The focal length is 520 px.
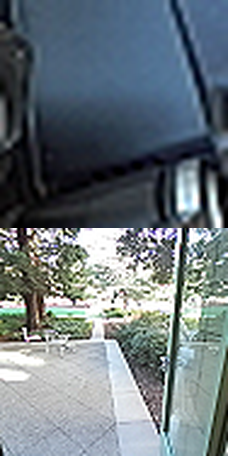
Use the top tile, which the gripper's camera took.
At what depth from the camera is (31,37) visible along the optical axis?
0.54 metres

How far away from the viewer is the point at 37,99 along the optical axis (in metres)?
0.53

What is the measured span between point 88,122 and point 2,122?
0.16 meters

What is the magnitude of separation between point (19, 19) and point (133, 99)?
16.4 cm

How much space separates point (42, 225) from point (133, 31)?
0.20 m

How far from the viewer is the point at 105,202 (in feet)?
1.21

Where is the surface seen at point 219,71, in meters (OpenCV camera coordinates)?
(0.085, -0.035, 0.421)

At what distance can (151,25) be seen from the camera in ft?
1.56

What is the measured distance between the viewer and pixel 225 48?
422 millimetres

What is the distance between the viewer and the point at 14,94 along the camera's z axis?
359 millimetres

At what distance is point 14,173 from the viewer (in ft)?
1.68

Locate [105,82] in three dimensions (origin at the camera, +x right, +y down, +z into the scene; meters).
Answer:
(-0.008, -0.031, 0.496)

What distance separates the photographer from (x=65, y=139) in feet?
1.66

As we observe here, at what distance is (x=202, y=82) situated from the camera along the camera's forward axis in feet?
1.41

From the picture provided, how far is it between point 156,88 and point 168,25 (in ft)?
0.19

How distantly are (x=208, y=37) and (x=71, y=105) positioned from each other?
15.5cm

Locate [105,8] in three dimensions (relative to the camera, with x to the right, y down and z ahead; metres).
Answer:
(-0.009, -0.105, 0.505)

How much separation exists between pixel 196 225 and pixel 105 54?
0.719 ft
